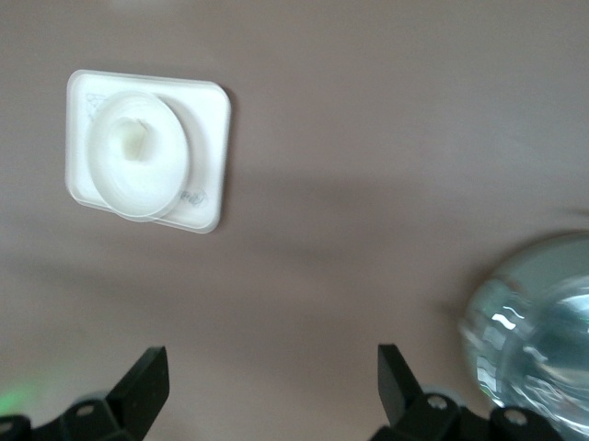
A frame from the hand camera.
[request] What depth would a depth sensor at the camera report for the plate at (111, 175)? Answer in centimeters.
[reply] 60 centimeters from the camera.
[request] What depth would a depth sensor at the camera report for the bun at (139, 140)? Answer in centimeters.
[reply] 56 centimeters from the camera.
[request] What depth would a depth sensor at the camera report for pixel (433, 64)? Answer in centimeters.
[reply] 42 centimeters from the camera.
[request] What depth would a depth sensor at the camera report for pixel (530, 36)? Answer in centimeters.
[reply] 38 centimeters from the camera.
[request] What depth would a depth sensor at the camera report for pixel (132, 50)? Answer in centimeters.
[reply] 56 centimeters from the camera.
